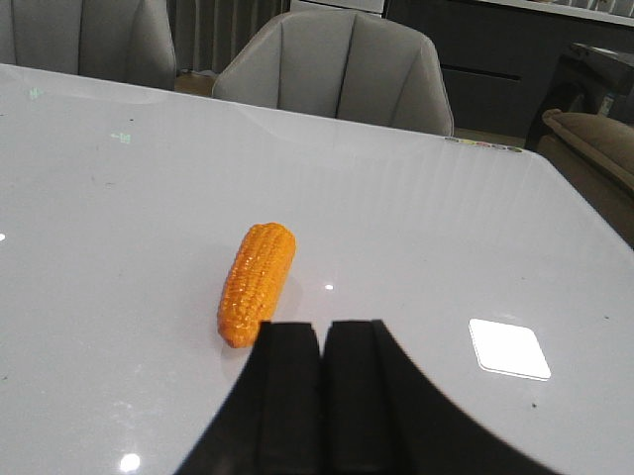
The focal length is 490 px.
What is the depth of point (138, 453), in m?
0.270
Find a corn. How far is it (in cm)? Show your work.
Location: (255, 283)
Edge pixels: (228, 275), (280, 294)
Size in the image = sqrt((280 - 228)^2 + (294 - 275)^2) = 55 px
True size: about 4.2 cm
Depth = focal length * true size / size in the image = 490 * 4.2 / 55 = 37.4 cm
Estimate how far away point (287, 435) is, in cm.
7.9
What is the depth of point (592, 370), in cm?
38.7
